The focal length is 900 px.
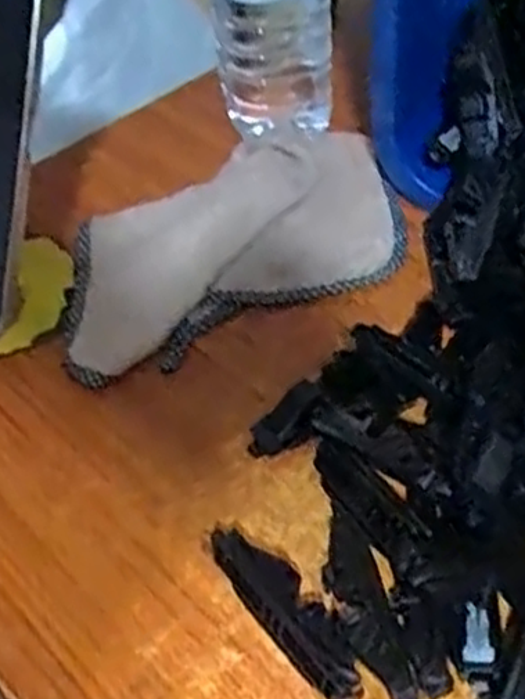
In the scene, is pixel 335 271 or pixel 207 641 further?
pixel 335 271

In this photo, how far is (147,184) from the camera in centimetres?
56.2

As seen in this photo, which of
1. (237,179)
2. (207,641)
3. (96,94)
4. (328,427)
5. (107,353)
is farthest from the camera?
(96,94)

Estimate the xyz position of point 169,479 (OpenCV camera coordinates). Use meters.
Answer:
(-0.039, 0.055, 0.394)

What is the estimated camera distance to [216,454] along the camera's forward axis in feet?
1.316

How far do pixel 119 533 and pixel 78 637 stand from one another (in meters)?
0.043

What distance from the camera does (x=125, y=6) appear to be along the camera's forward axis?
0.829m

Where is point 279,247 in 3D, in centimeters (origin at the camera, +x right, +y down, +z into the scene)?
(0.9, -5.4, 47.0)

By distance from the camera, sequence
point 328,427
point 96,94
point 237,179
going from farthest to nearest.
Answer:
point 96,94 → point 237,179 → point 328,427

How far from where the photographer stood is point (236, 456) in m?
0.400

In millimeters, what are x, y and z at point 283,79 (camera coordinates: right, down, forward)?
(12, -163, 532)

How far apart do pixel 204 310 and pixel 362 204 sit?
0.110 metres

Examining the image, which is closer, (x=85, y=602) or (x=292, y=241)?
(x=85, y=602)

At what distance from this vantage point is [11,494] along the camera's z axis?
1.318ft

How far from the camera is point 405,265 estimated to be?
0.472m

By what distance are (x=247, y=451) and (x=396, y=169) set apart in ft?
0.593

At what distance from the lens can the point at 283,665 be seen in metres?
0.339

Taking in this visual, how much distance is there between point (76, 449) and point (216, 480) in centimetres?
6.5

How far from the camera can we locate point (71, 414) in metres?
0.421

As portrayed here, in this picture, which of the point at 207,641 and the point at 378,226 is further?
the point at 378,226

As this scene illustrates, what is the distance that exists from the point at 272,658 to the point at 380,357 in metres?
0.130

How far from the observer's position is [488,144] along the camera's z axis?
17.85 inches

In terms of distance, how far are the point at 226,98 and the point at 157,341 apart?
0.189m
